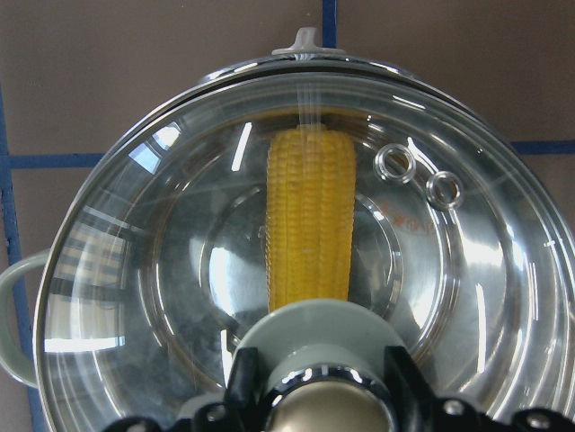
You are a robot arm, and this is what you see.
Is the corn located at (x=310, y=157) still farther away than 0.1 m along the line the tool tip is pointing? no
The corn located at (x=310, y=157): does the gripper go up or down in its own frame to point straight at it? up
